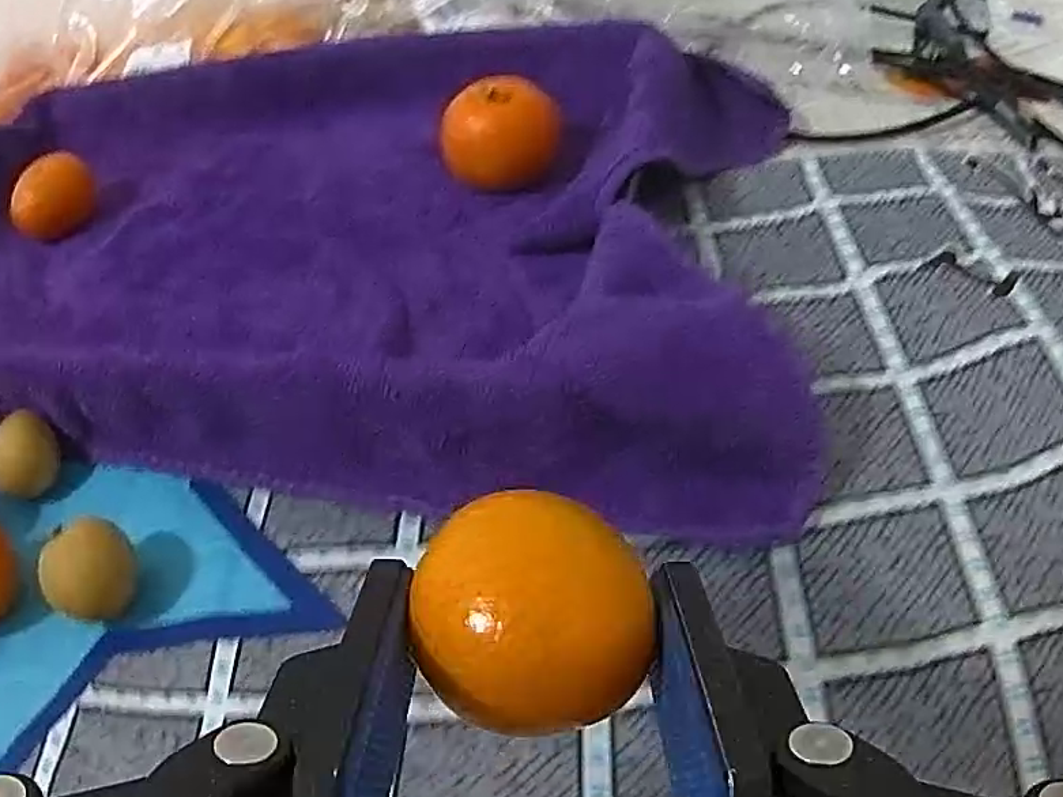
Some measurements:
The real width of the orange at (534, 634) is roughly 1.2 inches.
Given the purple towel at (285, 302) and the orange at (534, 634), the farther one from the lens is the purple towel.
